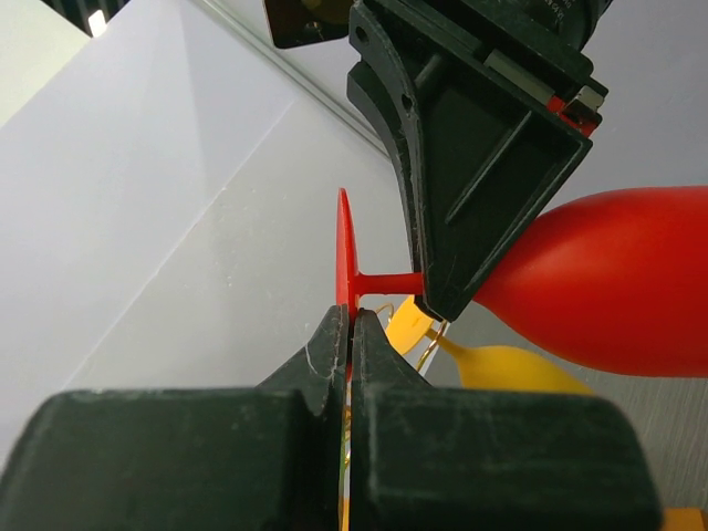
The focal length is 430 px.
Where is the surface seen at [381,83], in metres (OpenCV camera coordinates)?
(0.012, -0.081, 0.191)

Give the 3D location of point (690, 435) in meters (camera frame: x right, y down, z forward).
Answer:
(0.350, 0.175, 0.447)

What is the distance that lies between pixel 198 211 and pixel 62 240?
237 millimetres

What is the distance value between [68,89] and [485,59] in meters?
0.891

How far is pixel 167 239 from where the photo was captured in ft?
2.695

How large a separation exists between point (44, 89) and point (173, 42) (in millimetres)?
251

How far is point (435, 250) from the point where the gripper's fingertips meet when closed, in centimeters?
4.1

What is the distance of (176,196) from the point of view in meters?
0.837

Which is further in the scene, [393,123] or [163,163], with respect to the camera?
[163,163]

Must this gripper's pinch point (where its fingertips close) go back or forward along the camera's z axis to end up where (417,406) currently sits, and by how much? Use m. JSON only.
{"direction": "back", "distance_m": 0.115}

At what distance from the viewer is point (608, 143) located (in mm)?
683

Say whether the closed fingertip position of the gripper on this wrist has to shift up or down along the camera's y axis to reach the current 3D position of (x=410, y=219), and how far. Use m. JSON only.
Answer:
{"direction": "up", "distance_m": 0.037}

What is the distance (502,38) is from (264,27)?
2.932ft

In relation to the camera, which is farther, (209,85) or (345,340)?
(209,85)

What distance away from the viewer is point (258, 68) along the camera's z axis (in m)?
0.926

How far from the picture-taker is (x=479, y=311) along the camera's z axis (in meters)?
0.916

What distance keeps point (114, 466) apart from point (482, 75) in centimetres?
15.7

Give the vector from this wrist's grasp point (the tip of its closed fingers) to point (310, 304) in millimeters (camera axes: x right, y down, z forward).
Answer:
(-90, 61, 757)

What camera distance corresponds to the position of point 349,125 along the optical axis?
0.982m

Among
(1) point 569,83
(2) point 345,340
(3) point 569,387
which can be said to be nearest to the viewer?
(2) point 345,340

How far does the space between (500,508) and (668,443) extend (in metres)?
0.566

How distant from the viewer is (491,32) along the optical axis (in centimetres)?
15.2

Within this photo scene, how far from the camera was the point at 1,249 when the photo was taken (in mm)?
724

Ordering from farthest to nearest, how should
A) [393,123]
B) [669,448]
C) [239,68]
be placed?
[239,68], [669,448], [393,123]

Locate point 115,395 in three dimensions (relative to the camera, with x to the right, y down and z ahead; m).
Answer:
(-0.019, 0.010, 0.035)

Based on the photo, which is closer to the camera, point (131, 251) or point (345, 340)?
point (345, 340)

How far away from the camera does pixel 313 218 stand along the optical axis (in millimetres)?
932
